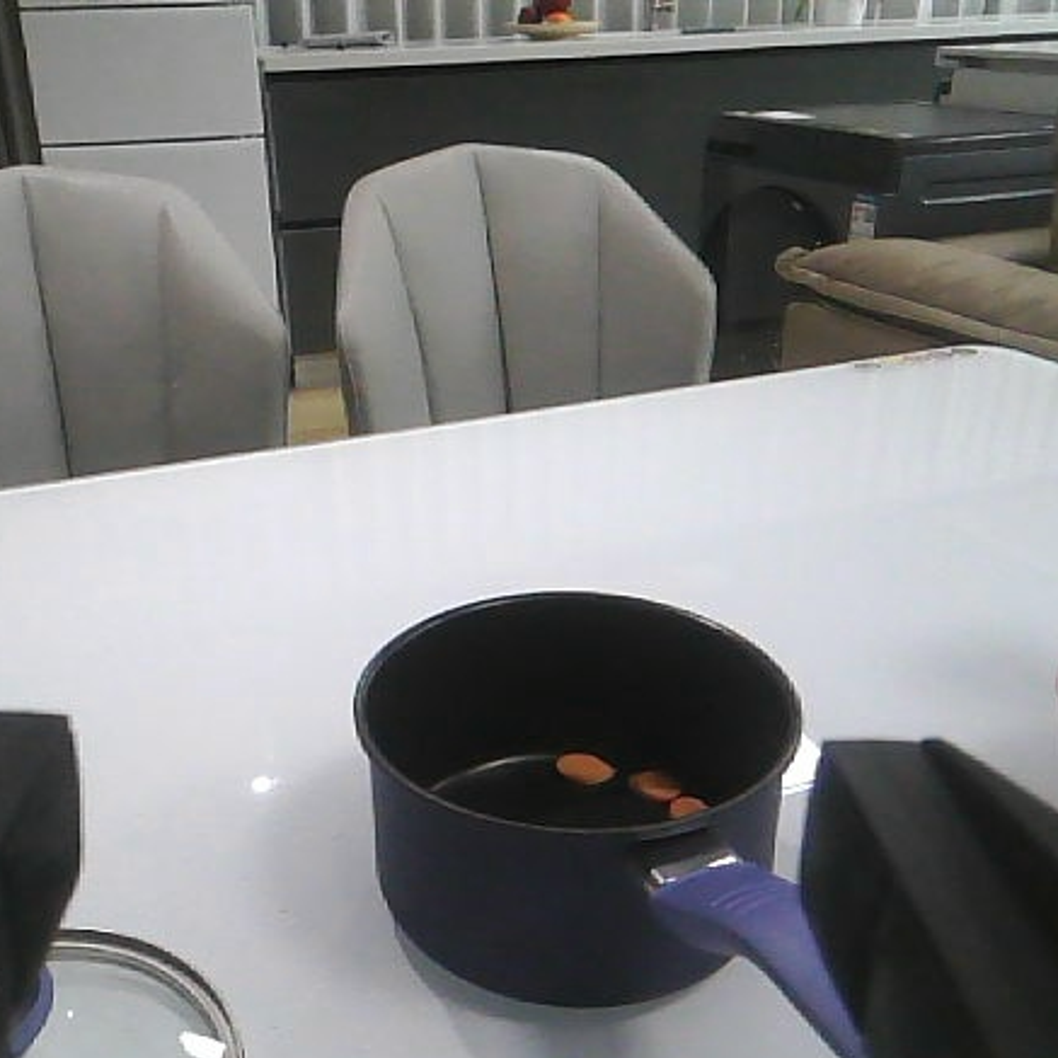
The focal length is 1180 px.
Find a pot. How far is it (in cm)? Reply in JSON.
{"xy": [553, 889], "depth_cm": 39.4}
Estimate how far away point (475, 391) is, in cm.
146.0
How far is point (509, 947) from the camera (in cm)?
41.5
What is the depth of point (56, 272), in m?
1.32
